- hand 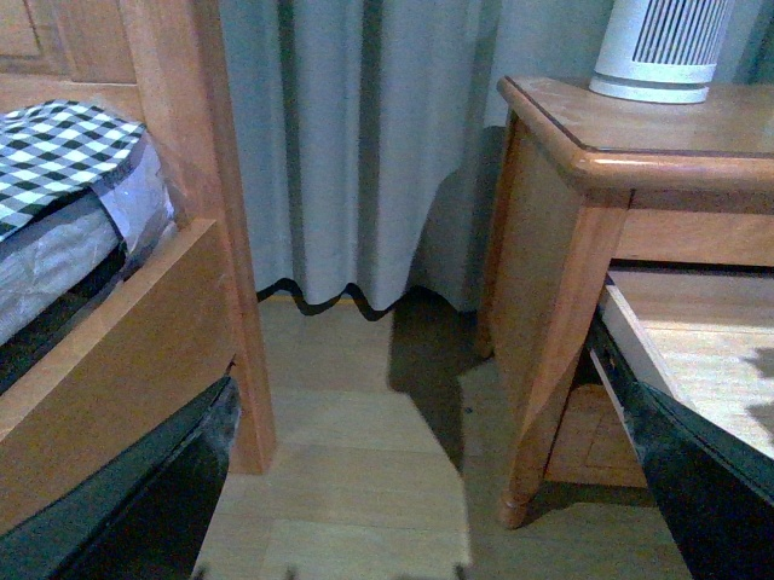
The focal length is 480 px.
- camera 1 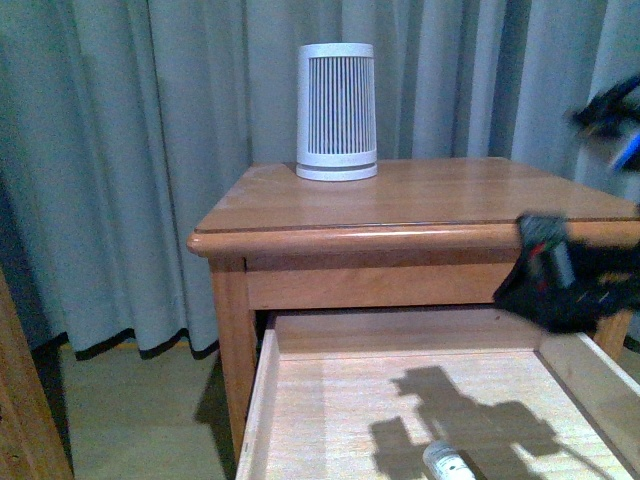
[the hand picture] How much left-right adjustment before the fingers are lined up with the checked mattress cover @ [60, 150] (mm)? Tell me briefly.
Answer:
Around 249 mm to the left.
